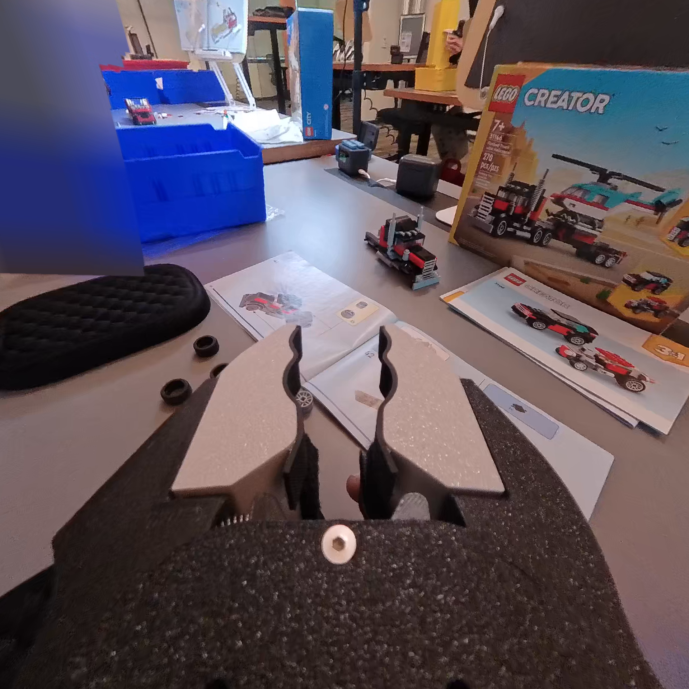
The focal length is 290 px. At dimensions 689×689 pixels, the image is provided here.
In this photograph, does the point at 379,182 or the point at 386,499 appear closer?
the point at 386,499

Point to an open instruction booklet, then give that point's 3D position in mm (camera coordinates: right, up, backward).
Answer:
[328, 317], at (-17, 29, -306)

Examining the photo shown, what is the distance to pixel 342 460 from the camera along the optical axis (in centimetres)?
19.9

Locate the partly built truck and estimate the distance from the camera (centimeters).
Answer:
(404, 248), 34.4 centimeters

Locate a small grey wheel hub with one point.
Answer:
(305,399)

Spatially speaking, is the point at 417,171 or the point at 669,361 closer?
the point at 669,361

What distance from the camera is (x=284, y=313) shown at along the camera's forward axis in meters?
0.310

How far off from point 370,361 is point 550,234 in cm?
25.7

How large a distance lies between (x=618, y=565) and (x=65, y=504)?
0.323m

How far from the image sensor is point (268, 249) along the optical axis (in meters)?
0.409

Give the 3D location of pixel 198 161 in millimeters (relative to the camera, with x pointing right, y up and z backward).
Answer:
(-187, 234, -370)

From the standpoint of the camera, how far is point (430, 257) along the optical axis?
1.083 ft

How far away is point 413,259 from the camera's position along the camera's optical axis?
33.8cm

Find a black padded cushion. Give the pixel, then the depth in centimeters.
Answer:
(93, 317), 27.1 centimeters

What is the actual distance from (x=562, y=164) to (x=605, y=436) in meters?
0.261

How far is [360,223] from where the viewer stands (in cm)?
47.7

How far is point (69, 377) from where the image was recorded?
245mm

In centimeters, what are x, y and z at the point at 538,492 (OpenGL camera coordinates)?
(4.2, -3.2, -6.3)

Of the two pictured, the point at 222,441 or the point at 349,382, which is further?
the point at 349,382

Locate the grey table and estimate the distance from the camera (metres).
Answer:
[328,209], 0.519 metres

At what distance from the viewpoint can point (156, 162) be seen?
13.82 inches

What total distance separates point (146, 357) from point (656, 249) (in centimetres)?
47.3
